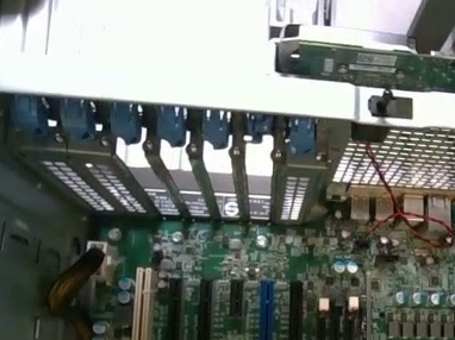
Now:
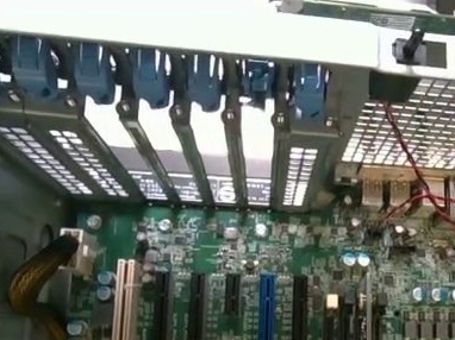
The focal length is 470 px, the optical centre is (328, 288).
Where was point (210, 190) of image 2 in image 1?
[216, 206]
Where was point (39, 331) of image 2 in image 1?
[69, 330]
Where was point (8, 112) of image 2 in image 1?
[54, 151]
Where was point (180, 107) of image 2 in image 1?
[195, 145]
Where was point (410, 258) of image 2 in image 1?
[394, 266]
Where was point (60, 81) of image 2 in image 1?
[96, 125]
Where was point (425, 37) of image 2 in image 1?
[395, 94]
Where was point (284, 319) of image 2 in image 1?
[281, 319]
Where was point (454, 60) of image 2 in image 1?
[418, 112]
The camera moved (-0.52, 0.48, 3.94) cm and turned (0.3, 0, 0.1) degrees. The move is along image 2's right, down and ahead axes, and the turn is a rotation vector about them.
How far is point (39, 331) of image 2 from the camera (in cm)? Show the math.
Match in image 1: (69, 330)
Lens distortion: small
With the camera's turn undone = (69, 330) rotated by (-0.3, 0, -0.1) degrees = (69, 333)
Disparity in x = 69 - 39 = 30 px
Pixels from centre = 69 - 328 = -259 px
Depth = (focal length * move right - pixels from centre * move ahead) / disparity = (470 * (-0.52) - (-259) * 3.94) / 30 = (-244.4 - (-1020.46)) / 30 = 776.06 / 30 = 25.9 cm
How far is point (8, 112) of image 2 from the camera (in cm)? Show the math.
Match in image 1: (54, 151)
Lens distortion: too large to triangulate
Depth: about 17.9 cm
